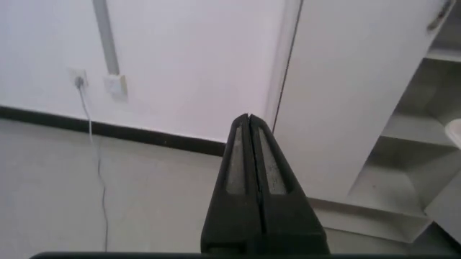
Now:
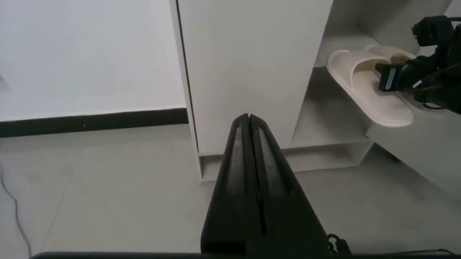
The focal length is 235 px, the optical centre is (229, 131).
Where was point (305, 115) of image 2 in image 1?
[363, 178]
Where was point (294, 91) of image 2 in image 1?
[361, 153]
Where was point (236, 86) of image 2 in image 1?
[314, 139]
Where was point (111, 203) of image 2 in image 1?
[175, 212]
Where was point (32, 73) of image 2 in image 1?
[148, 94]
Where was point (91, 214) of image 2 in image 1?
[159, 215]
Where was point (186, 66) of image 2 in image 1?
[280, 116]
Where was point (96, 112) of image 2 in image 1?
[180, 133]
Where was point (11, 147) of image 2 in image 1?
[110, 146]
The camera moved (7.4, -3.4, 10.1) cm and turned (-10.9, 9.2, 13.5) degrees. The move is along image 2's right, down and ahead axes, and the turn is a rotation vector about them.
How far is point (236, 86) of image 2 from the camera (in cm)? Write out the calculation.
Match in image 1: (314, 139)
Lens distortion: small
With the camera's turn undone = (314, 139) rotated by (10.9, -9.2, -13.5) degrees = (269, 80)
Disparity in x = 269 - 236 = 33 px
Pixels from centre = 269 - 229 = 40 px
Depth = (focal length * move right - pixels from centre * move ahead) / disparity = (235 * 7.4 - 40 * 10.1) / 33 = (1739 - 404) / 33 = 1335 / 33 = 40.5 cm
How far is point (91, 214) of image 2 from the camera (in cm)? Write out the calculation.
Match in image 1: (159, 215)
Lens distortion: small
With the camera's turn undone = (159, 215) rotated by (10.9, -9.2, -13.5) degrees = (138, 189)
Disparity in x = 138 - 91 = 47 px
Pixels from centre = 138 - 229 = -91 px
Depth = (focal length * move right - pixels from centre * move ahead) / disparity = (235 * 7.4 - (-91) * 10.1) / 47 = (1739 - (-919.1)) / 47 = 2658.1 / 47 = 56.6 cm
